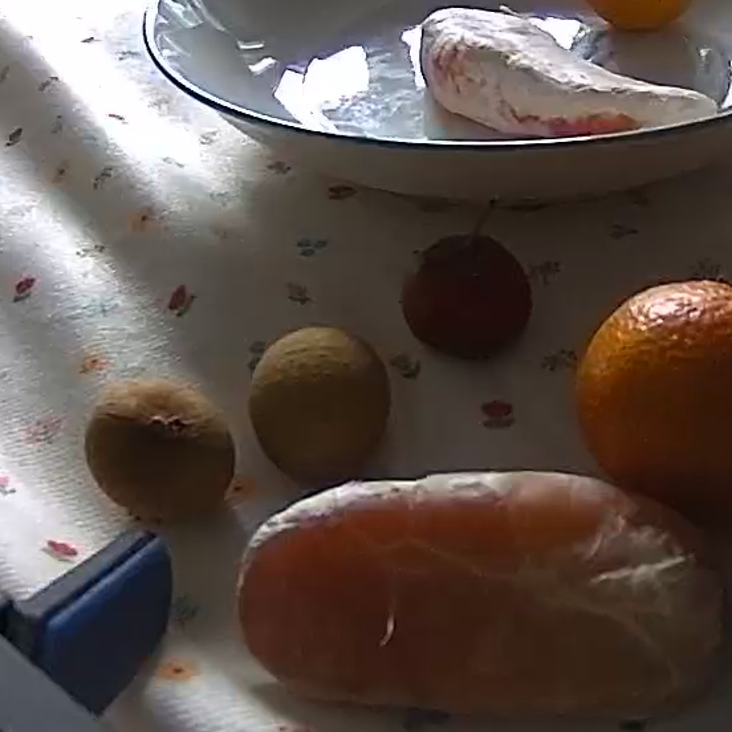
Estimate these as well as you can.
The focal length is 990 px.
(1) Which half of the picture (right or left) would you mask so that the orange located at (706, 409) stays visible?
Solution: left
(2) To slide the dark red fruit located at (470, 295) horizontally in the image until it touches the orange located at (706, 409), which way does the dark red fruit located at (470, 295) move, right or left?
Solution: right
